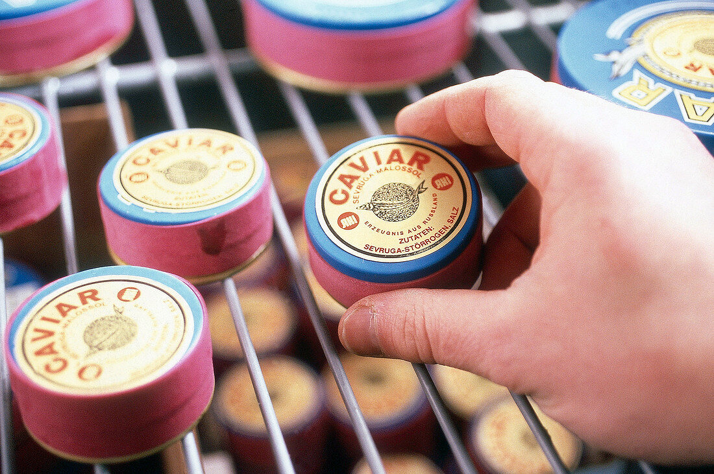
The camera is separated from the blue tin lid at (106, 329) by 32.0 cm.
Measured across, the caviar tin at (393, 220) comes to 6.0 cm.
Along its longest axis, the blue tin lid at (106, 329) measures 6.2 cm.
